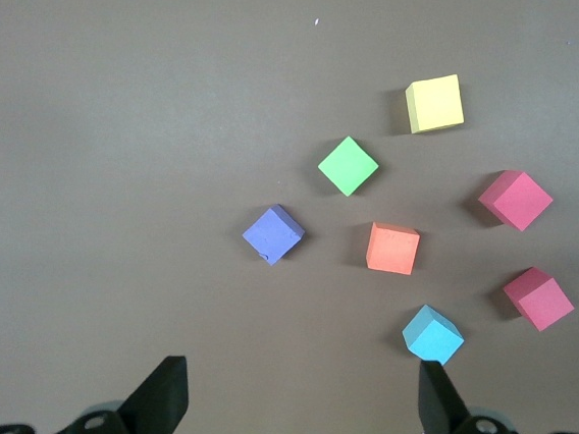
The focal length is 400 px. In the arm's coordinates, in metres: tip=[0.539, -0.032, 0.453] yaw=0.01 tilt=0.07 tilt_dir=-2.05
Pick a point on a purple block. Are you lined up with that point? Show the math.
Purple block: pixel (276, 232)
Where the gripper would land: (331, 227)
Error right in the image ≈ -0.076 m
Error up in the image ≈ 0.002 m
Image right, in the arm's axes = (cos(yaw), sin(yaw)) = (cos(0.01), sin(0.01)) = (1.000, 0.010)
Image up, in the arm's axes = (-sin(yaw), cos(yaw)) = (-0.010, 1.000)
Move = error right * image right + error up * image up = -0.076 * (1.000, 0.010) + 0.002 * (-0.010, 1.000) = (-0.076, 0.001) m
New position = tip + move = (0.539, -0.032) + (-0.076, 0.001) = (0.463, -0.031) m
Distance to move = sqrt((-0.076)^2 + 0.001^2) = 0.076 m
Lined up (within 0.02 m)? 0.076 >= 0.02, so no
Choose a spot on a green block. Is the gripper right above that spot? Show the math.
Green block: pixel (349, 166)
Where the gripper would land: (331, 227)
Error right in the image ≈ 0.028 m
Error up in the image ≈ 0.093 m
Image right, in the arm's axes = (cos(yaw), sin(yaw)) = (cos(0.01), sin(0.01)) = (1.000, 0.010)
Image up, in the arm's axes = (-sin(yaw), cos(yaw)) = (-0.010, 1.000)
Move = error right * image right + error up * image up = 0.028 * (1.000, 0.010) + 0.093 * (-0.010, 1.000) = (0.027, 0.093) m
New position = tip + move = (0.539, -0.032) + (0.027, 0.093) = (0.566, 0.061) m
Distance to move = sqrt(0.027^2 + 0.093^2) = 0.097 m
Lined up (within 0.02 m)? 0.097 >= 0.02, so no
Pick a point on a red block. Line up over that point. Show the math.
Red block: pixel (393, 242)
Where the gripper would land: (331, 227)
Error right in the image ≈ 0.090 m
Error up in the image ≈ -0.016 m
Image right, in the arm's axes = (cos(yaw), sin(yaw)) = (cos(0.01), sin(0.01)) = (1.000, 0.010)
Image up, in the arm's axes = (-sin(yaw), cos(yaw)) = (-0.010, 1.000)
Move = error right * image right + error up * image up = 0.090 * (1.000, 0.010) + (-0.016) * (-0.010, 1.000) = (0.090, -0.015) m
New position = tip + move = (0.539, -0.032) + (0.090, -0.015) = (0.629, -0.047) m
Distance to move = sqrt(0.090^2 + (-0.015)^2) = 0.091 m
Already lined up (within 0.02 m)? 0.091 >= 0.02, so no
